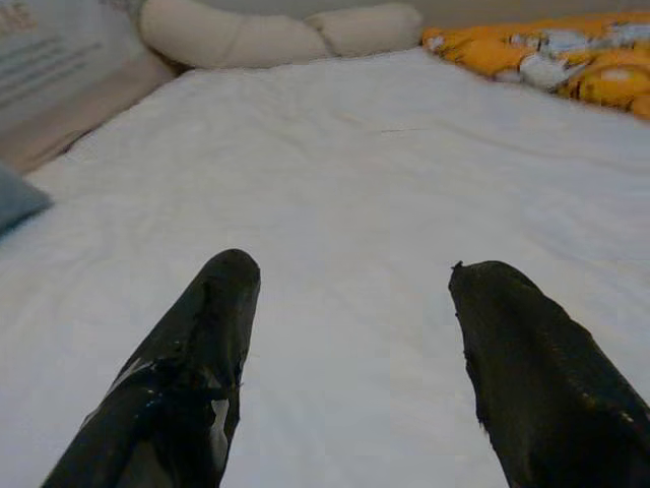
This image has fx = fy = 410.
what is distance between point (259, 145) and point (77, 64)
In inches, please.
20.7 inches
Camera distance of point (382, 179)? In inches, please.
21.3 inches
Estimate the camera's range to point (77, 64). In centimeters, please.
88.3 centimeters
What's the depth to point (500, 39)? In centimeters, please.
100.8 centimeters
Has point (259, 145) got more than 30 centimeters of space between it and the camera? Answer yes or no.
Yes
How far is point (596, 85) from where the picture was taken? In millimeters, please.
659 millimeters
